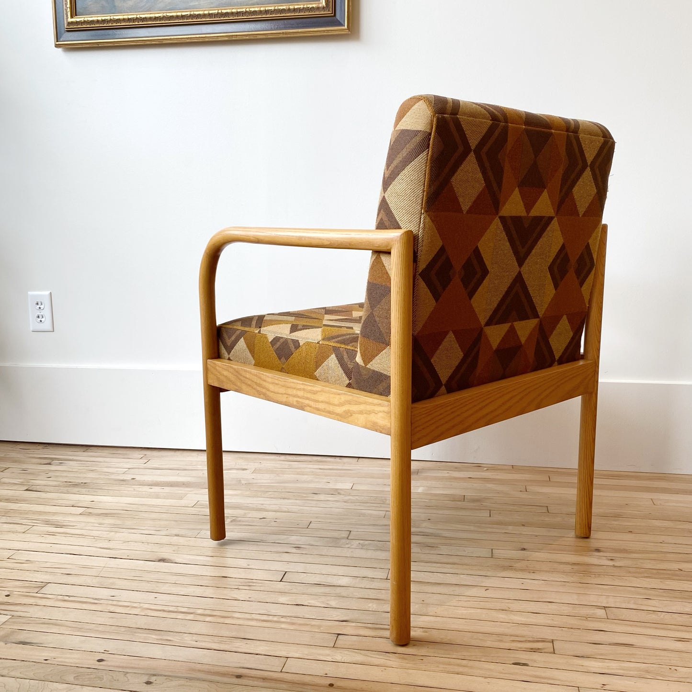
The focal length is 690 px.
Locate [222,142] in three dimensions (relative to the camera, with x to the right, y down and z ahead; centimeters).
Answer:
(-34, -56, 191)

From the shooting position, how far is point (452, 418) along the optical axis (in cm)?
108

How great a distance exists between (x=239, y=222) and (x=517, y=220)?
104 centimetres

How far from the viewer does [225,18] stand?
5.98 ft

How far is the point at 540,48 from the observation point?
1.74 meters

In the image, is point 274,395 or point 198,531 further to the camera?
point 198,531

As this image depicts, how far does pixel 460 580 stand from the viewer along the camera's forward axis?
127 centimetres

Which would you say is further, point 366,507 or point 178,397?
point 178,397

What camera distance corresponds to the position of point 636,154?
1.75 m

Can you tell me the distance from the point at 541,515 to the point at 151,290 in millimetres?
1230

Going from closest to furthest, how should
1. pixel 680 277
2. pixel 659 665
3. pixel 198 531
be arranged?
pixel 659 665 → pixel 198 531 → pixel 680 277

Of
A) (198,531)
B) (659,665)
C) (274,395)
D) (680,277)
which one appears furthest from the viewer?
(680,277)

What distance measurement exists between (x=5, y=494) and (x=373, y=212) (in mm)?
1183

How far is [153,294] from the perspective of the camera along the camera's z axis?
2014 millimetres

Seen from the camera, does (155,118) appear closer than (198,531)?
No

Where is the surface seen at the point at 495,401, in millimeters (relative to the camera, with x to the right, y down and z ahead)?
(248, 91, 1148)

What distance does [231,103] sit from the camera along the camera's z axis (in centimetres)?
189

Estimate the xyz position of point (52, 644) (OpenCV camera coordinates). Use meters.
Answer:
(-0.46, 0.46, 1.08)

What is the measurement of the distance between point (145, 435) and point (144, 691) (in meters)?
1.17

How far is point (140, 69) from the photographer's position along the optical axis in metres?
1.92

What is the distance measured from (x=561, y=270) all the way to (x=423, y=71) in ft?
2.73

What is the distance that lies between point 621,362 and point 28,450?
5.59 ft

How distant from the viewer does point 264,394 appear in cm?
124
